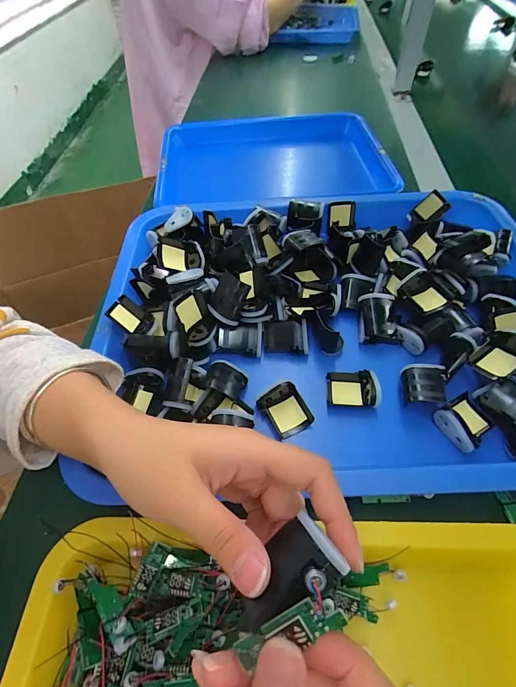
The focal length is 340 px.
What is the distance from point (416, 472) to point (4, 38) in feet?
8.47

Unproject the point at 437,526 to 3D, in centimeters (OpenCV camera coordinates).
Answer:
(11.4, 11.7, 21.4)

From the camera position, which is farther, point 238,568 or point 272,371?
point 272,371

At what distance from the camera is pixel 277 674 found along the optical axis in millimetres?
111

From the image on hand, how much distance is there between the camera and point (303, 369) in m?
0.32

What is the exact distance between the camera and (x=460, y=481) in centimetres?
22.0

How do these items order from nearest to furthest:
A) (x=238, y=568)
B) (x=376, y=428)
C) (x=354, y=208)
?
(x=238, y=568) → (x=376, y=428) → (x=354, y=208)

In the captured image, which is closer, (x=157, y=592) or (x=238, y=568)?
(x=238, y=568)

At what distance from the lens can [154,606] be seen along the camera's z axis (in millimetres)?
206

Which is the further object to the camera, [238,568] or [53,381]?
[53,381]

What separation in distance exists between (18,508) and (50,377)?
114 mm

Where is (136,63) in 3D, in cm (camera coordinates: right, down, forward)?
(-36.3, -83.6, 100.5)

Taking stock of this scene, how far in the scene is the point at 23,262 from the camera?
856 mm

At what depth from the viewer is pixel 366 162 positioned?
1.976 ft

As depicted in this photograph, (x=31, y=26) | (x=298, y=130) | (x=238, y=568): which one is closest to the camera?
(x=238, y=568)

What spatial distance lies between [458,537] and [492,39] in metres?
2.01

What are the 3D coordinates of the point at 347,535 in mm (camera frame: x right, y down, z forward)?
(37, 80, 141)

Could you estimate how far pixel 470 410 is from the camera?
0.924 feet

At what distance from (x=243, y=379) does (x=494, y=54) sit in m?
2.01

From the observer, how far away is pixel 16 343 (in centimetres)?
24.6

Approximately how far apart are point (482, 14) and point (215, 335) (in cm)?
183.1

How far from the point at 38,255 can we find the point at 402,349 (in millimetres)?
911

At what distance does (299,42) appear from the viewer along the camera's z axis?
871 millimetres
